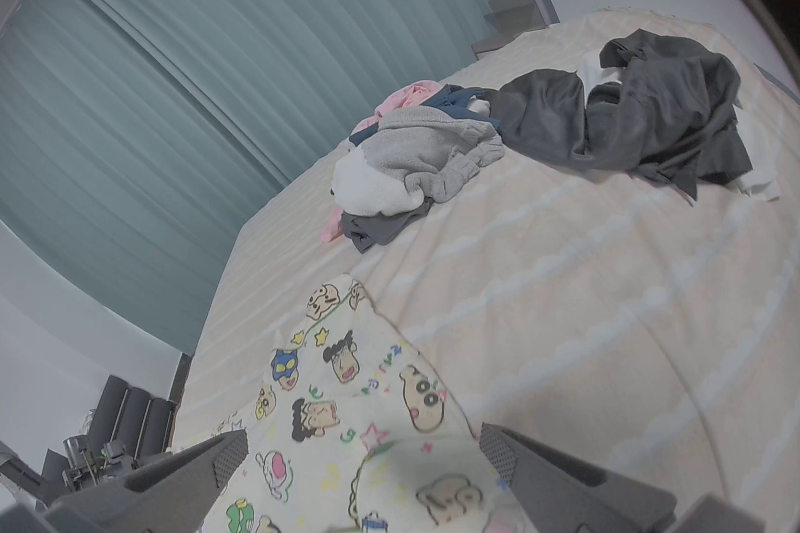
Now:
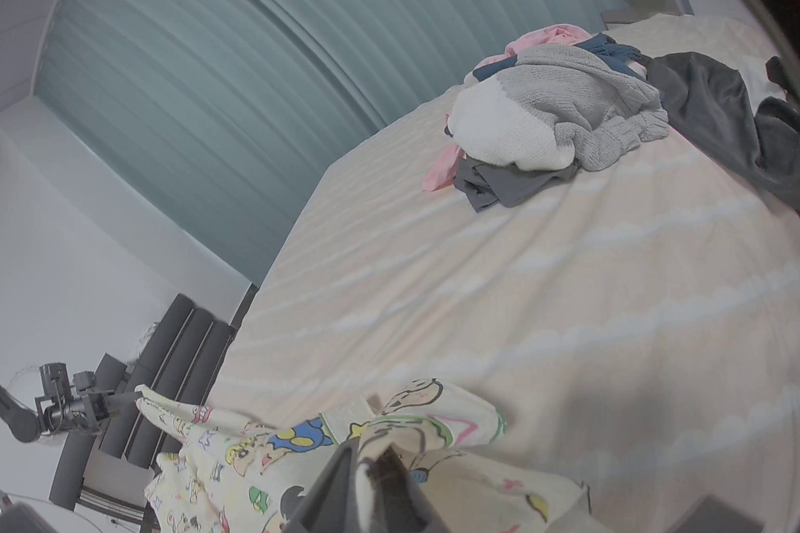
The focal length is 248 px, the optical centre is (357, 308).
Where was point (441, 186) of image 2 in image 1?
[335, 237]
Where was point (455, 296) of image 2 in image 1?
[351, 321]
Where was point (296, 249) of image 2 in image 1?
[223, 310]
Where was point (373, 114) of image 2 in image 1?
[276, 172]
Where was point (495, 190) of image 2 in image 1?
[371, 235]
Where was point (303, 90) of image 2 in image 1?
[211, 157]
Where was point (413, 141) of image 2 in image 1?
[312, 198]
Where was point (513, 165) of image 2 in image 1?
[380, 213]
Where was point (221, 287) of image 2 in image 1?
[153, 362]
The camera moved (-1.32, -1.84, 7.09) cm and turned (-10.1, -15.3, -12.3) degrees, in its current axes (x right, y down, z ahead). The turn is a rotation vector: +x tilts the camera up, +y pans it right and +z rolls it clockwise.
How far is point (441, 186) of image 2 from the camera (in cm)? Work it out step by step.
Same point in image 1: (335, 237)
Lens distortion: too large to triangulate
Depth by eye ≈ 32.9 cm
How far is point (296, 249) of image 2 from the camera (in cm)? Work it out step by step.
Same point in image 1: (223, 310)
Lens distortion: too large to triangulate
Depth by eye ≈ 60.9 cm
